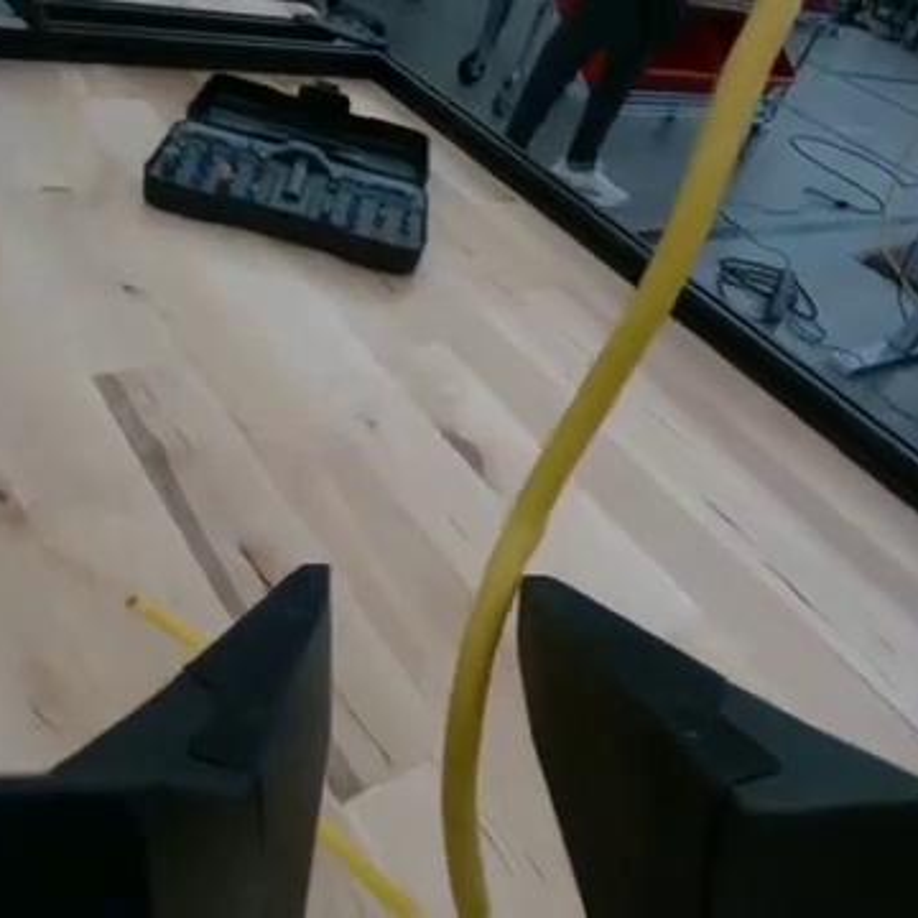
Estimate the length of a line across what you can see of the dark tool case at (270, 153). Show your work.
Real size ≈ 15.1 cm
Opposite edges: (175, 127), (423, 196)
Apparent size = sqrt((423 - 175)^2 + (196 - 127)^2) = 257 px
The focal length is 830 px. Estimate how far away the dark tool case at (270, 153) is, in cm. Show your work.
Distance from the camera = focal length * real size / apparent size = 830 * 15.1 / 257 = 48.8 cm
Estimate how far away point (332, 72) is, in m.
0.674
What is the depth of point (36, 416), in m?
0.311
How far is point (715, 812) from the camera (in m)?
0.060
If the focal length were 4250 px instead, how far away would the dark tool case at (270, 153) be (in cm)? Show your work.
Distance from the camera = focal length * real size / apparent size = 4250 * 15.1 / 257 = 249.7 cm
